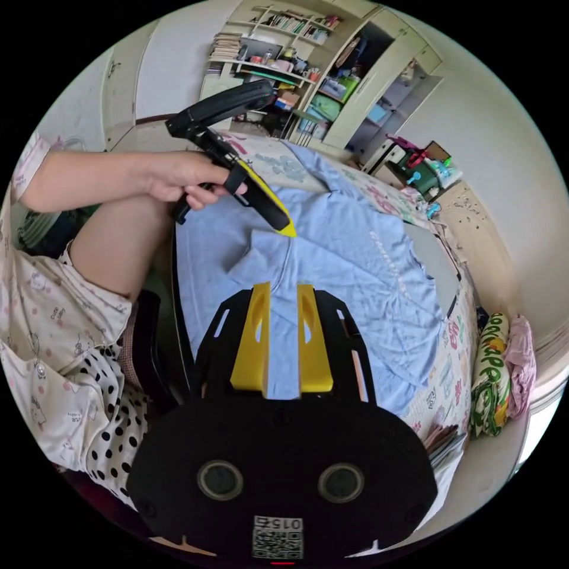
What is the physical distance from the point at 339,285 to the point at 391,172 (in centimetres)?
201.5

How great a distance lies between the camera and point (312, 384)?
0.060 meters

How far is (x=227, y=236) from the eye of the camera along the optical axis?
0.986ft

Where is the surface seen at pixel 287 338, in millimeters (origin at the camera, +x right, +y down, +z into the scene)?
(3, 81, 274)

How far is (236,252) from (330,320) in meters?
0.252

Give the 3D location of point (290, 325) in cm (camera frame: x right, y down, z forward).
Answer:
(0.8, 6.1, 28.3)

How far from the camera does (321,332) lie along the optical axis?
0.082 m

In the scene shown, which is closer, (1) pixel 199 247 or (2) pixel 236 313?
(2) pixel 236 313

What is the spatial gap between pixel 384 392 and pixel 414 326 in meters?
0.225

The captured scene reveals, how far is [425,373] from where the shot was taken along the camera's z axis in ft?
1.204

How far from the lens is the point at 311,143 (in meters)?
1.859

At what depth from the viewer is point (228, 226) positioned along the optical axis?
308 millimetres

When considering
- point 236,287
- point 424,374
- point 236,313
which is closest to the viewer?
point 236,313

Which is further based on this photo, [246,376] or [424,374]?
[424,374]

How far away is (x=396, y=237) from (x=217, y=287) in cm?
64.1

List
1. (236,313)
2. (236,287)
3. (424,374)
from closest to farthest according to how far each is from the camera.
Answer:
(236,313)
(236,287)
(424,374)

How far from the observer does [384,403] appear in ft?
0.995

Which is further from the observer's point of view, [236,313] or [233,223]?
[233,223]

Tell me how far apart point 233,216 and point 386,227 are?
53.5cm

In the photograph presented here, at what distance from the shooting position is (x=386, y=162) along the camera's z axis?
143.6 centimetres

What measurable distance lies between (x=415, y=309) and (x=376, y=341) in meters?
0.239

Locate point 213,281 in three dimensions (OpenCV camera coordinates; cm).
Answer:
(-12.0, -1.3, 26.5)

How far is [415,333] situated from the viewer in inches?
15.93
